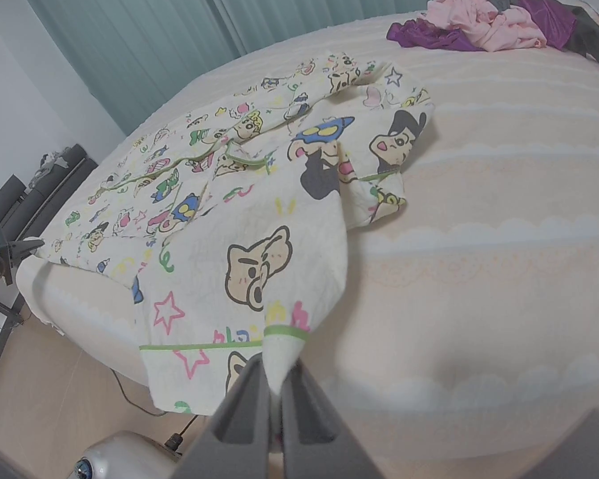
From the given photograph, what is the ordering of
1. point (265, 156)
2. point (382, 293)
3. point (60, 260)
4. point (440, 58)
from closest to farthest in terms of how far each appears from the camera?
point (382, 293)
point (265, 156)
point (60, 260)
point (440, 58)

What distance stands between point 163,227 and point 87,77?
258.3cm

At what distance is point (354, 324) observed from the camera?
10.6 centimetres

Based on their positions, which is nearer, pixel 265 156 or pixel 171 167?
pixel 265 156

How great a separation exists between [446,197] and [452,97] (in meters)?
0.16

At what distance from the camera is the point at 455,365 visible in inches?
3.24

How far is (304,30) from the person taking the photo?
45.86 inches

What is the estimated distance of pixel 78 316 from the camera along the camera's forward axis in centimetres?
17.5

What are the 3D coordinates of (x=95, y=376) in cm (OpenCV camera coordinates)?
(-74.5, 52.8, 57.5)

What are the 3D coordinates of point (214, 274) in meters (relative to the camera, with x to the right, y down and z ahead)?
(-0.046, 0.019, 0.120)

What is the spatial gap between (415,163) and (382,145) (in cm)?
3.0

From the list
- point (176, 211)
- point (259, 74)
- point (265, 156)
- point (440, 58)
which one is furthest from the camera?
point (259, 74)

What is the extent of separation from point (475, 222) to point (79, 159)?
8.554ft

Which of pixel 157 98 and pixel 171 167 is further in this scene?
pixel 157 98

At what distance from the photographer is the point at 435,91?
215 millimetres

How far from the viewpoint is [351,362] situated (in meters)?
0.10

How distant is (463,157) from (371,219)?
9.6cm

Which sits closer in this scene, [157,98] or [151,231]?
[151,231]

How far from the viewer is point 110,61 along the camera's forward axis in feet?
4.08

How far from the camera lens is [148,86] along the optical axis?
1.51m

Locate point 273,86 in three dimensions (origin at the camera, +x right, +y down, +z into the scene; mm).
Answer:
(-41, -281, 372)

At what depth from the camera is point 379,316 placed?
105 millimetres
